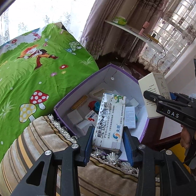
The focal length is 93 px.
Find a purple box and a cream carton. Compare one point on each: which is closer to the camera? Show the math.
Purple box: pixel (82, 88), depth ≈ 29.8 cm
Cream carton: pixel (110, 120), depth ≈ 10.9 cm
Comparison: 10.9 < 29.8
Closer to the camera: cream carton
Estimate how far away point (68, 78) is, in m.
0.275
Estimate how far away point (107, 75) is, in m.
0.429
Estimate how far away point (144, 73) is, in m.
1.618
